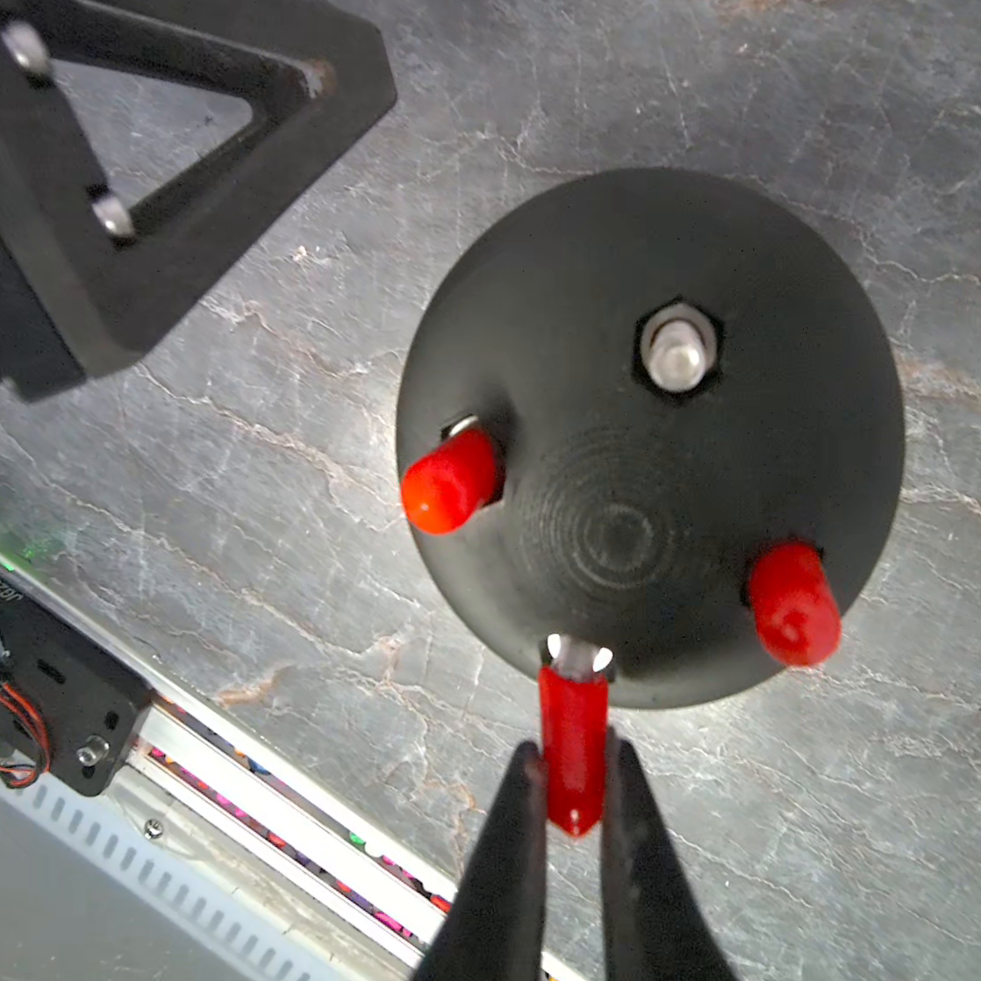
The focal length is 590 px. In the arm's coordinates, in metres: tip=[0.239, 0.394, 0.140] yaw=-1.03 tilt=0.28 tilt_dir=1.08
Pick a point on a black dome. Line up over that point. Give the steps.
Black dome: pixel (650, 442)
Going straight down, the gripper lands at: (570, 781)
Error right in the picture ≈ 0.010 m
Error up in the picture ≈ 0.050 m
Picture right, in the arm's axes = (cos(yaw), sin(yaw)) = (cos(-1.03), sin(-1.03)) = (0.515, -0.857)
Picture up, in the arm's axes = (-sin(yaw), cos(yaw)) = (0.857, 0.515)
Move = error right * picture right + error up * picture up = 0.010 * (0.515, -0.857) + 0.050 * (0.857, 0.515) = (0.048, 0.017) m
New position = tip + move = (0.239, 0.394) + (0.048, 0.017) = (0.287, 0.411) m
Length of the move = sqrt(0.048^2 + 0.017^2) = 0.051 m
Lined up before moving (within 0.02 m)? 0.051 >= 0.02, so no
